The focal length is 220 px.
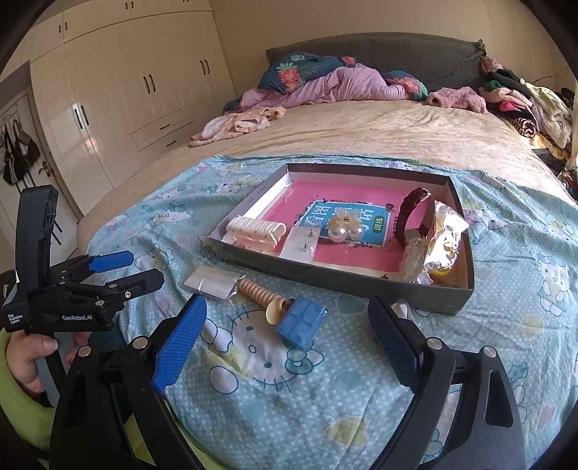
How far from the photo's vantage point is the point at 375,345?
17.2cm

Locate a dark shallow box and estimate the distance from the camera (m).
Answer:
(336, 280), 0.205 m

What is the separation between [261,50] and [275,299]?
2.83 meters

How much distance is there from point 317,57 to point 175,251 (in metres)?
1.72

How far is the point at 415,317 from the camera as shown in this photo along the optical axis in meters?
0.18

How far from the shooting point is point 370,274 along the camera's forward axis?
223 millimetres

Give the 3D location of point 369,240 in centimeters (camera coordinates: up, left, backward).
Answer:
(-0.4, -10.1, -26.2)

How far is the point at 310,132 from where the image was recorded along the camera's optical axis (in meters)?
0.71

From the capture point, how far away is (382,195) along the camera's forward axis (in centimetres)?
33.1

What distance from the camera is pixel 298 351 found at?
18.5cm

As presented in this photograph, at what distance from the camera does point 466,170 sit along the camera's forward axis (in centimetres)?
34.2

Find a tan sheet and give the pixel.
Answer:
(361,127)

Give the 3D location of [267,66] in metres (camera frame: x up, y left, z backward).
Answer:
(2.011, 0.230, -2.031)

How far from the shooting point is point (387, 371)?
0.15m

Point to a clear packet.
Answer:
(211,282)

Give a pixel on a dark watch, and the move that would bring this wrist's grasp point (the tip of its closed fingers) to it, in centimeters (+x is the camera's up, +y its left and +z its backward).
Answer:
(407, 210), offset (6.5, -12.5, -7.7)

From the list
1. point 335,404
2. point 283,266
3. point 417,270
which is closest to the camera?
point 335,404

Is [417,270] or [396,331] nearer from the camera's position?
[396,331]

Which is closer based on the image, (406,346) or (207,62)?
(406,346)

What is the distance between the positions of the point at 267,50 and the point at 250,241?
2.55 meters

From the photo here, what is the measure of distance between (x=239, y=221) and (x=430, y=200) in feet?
0.77

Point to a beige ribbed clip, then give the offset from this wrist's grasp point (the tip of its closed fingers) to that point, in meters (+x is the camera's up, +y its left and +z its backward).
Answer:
[262, 295], offset (-0.024, 0.027, -0.096)

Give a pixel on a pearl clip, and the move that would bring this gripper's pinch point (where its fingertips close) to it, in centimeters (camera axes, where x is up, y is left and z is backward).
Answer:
[345,226], offset (5.0, -6.9, -13.0)
